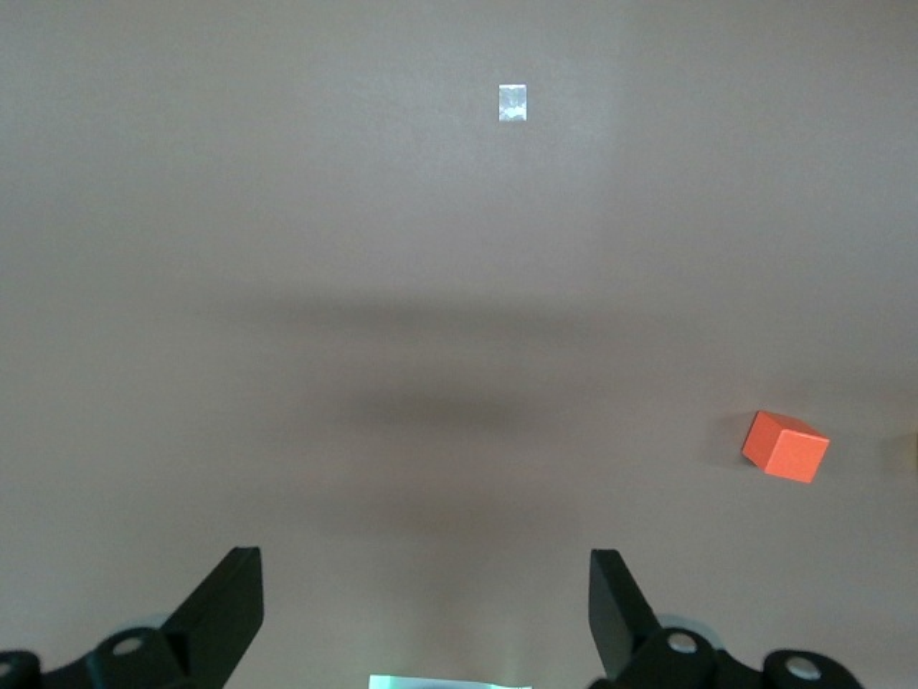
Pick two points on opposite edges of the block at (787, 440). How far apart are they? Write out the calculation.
Actual span ≈ 5.9 cm
Edges: (773, 474), (796, 420)
Apparent span = sqrt((796 - 773)^2 + (474 - 420)^2) = 59 px
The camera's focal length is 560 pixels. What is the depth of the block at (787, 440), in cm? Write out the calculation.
Distance = focal length * actual span / apparent span = 560 * 5.9 / 59 = 56.0 cm
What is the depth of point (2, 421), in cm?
56.6
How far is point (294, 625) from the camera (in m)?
0.637
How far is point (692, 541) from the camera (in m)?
0.612
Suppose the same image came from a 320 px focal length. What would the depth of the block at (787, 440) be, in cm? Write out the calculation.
Distance = focal length * actual span / apparent span = 320 * 5.9 / 59 = 32.0 cm
